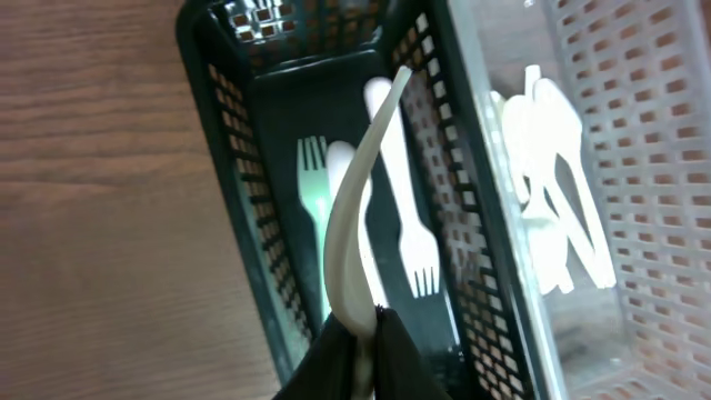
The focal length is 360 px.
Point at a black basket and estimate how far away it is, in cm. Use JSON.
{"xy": [282, 60], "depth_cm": 23.8}
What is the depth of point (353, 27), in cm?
21.9
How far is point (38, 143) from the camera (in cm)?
23.4
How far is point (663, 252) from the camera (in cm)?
23.6
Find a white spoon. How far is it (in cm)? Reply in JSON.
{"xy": [567, 129], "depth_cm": 26.9}
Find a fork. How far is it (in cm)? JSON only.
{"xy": [312, 173], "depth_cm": 24.8}
